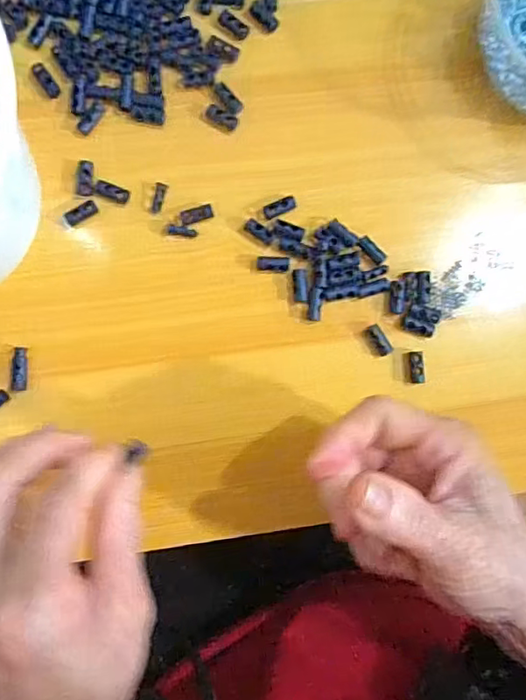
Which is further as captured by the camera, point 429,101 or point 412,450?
point 429,101

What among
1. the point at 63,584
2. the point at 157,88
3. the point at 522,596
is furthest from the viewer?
the point at 157,88

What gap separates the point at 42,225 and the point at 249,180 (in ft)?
0.384

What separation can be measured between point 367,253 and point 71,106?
7.21 inches

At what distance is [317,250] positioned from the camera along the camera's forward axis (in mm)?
315

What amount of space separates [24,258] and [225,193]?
0.380ft

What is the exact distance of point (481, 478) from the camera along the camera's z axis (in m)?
0.246

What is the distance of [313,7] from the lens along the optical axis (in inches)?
12.73

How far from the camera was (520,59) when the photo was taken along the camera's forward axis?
31.3 centimetres

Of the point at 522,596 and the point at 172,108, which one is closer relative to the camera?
the point at 522,596

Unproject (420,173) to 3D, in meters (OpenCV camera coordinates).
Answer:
(0.091, -0.102, 0.328)

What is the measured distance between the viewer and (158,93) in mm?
314

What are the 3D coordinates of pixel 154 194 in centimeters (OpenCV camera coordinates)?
(-6.0, -8.6, 31.3)

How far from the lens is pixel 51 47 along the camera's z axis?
1.019 feet

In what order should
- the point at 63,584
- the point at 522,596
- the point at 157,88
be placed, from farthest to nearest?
the point at 157,88
the point at 522,596
the point at 63,584

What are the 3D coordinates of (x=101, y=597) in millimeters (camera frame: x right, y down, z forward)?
(-62, 95, 216)

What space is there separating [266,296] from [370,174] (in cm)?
9.3

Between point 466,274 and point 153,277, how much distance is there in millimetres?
178

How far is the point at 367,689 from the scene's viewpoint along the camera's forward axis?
320mm

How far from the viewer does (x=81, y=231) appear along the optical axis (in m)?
0.309

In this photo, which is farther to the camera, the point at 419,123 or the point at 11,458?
the point at 419,123

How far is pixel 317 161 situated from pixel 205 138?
2.54 inches

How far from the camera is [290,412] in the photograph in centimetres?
31.5
